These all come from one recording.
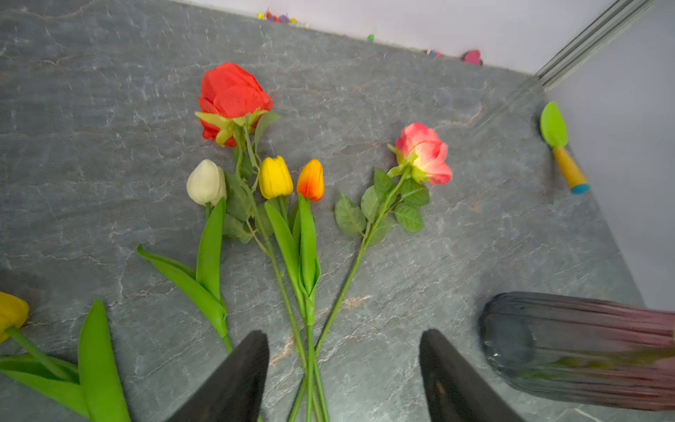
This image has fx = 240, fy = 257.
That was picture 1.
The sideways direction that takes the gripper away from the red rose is right.
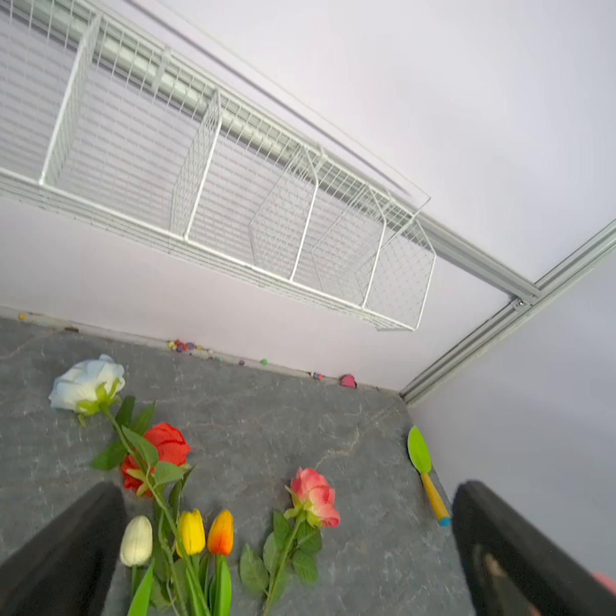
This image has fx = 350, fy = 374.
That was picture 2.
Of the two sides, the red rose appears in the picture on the left.
